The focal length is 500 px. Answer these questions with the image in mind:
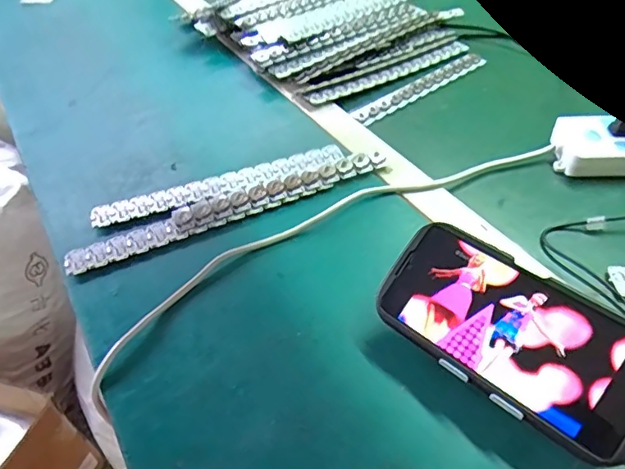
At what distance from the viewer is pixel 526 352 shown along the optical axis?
31.5 centimetres

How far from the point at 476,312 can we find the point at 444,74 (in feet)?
1.37

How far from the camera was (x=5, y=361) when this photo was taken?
981mm

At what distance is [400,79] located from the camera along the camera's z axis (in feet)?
2.10

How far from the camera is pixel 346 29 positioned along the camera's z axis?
0.69 metres

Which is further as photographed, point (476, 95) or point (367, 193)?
point (476, 95)

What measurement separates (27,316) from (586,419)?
97.4cm

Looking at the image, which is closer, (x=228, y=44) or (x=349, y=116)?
(x=349, y=116)

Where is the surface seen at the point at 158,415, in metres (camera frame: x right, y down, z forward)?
(-0.106, 0.125, 0.346)

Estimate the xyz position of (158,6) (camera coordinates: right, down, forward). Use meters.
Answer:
(-0.315, -0.467, 1.028)

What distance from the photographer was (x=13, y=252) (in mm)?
857

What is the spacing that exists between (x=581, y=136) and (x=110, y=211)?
1.551ft

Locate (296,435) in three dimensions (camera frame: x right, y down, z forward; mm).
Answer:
(-11, 133, 330)

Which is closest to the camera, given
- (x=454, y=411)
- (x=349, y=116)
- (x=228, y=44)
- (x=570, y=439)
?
(x=570, y=439)

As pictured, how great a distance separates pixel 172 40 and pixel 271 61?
8.77 inches

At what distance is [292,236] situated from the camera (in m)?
0.45

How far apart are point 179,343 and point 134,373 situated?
38mm

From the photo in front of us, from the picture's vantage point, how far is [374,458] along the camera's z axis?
1.038 ft

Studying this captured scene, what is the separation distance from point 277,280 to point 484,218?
0.20 m

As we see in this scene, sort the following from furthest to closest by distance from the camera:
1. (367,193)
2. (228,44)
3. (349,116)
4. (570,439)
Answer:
(228,44) > (349,116) > (367,193) > (570,439)

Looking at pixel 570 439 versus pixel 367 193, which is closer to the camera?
pixel 570 439

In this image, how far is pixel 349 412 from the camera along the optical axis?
339mm

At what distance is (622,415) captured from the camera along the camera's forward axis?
283 mm
